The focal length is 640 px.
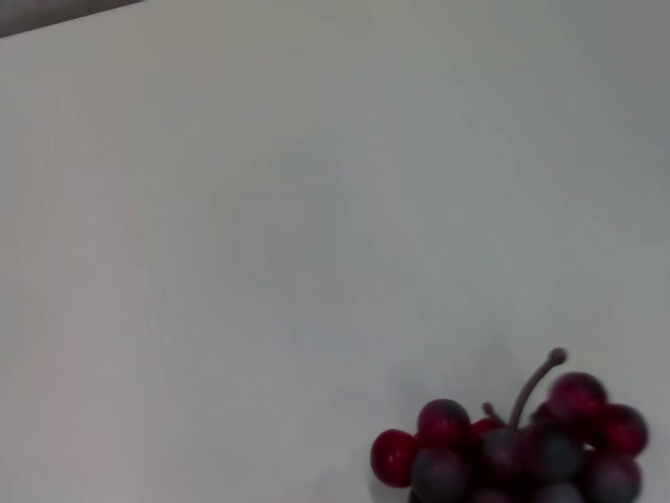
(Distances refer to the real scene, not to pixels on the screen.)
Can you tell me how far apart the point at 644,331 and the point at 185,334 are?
20.4cm

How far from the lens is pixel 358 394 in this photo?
0.276m

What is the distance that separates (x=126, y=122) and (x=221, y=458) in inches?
7.85

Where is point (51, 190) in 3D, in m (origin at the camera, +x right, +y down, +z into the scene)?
(-0.148, -0.034, 0.344)

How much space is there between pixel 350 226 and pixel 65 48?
8.70 inches

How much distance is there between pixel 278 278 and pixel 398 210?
7.0 cm

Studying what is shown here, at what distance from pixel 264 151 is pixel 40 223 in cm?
12.2

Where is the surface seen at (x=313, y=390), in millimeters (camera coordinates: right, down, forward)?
(-6, 59, 279)

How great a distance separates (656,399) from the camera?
0.266m

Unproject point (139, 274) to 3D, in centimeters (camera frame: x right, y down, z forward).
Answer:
(-9.2, 1.0, 31.4)

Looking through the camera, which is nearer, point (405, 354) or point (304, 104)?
point (405, 354)

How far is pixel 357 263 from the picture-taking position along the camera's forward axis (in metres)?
0.308

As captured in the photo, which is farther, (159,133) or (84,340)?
(159,133)

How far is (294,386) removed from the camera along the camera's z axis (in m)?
0.280

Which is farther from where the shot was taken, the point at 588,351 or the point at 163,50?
the point at 163,50

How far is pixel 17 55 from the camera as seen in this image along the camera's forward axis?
1.305 feet

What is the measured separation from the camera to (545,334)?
283mm

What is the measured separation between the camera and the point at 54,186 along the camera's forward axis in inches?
13.60

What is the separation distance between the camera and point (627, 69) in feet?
1.164

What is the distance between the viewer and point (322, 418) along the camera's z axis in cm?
27.2

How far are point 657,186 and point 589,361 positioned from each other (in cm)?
10.2
